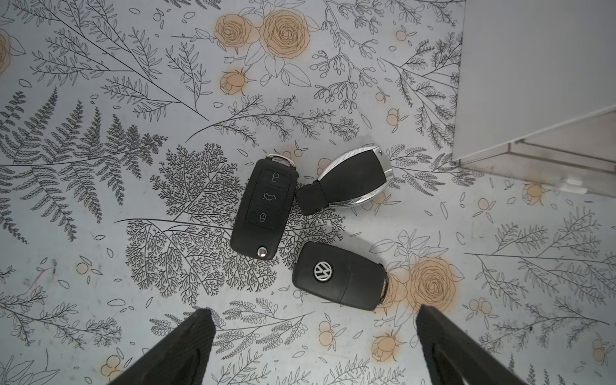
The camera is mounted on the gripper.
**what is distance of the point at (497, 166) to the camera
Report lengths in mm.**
160 millimeters

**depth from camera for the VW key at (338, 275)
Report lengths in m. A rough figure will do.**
0.15 meters

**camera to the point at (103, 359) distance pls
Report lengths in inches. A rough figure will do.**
6 inches

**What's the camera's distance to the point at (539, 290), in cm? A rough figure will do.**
18 centimeters

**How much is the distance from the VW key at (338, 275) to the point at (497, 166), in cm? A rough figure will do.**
14 centimeters

